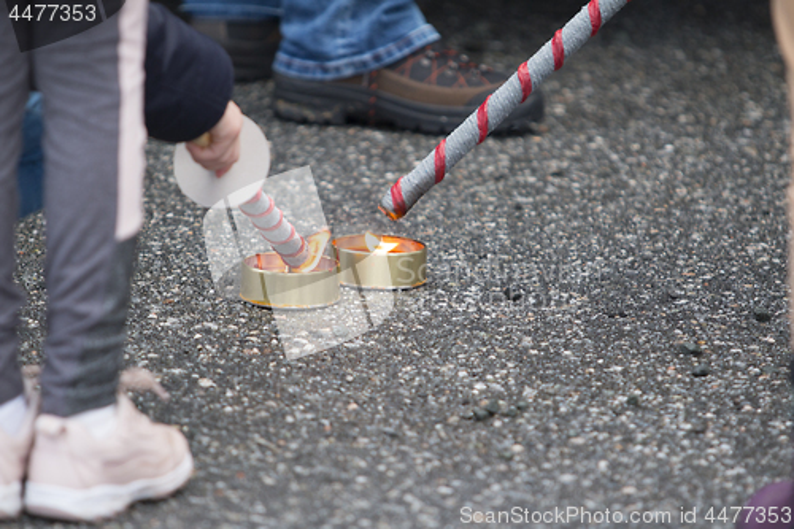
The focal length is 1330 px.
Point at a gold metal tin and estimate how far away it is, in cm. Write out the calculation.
Position in the image: (288, 285)
Edges: (240, 280), (339, 288)
Span in pixels = √((339 − 240)² + (288 − 280)²) = 99 px
Real span ≈ 10.7 cm
Distance from the camera = focal length × real span / span in pixels = 1330 × 10.7 / 99 = 143.7 cm
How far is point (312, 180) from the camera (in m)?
1.840
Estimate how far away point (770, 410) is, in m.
1.243
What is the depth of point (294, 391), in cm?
126.4
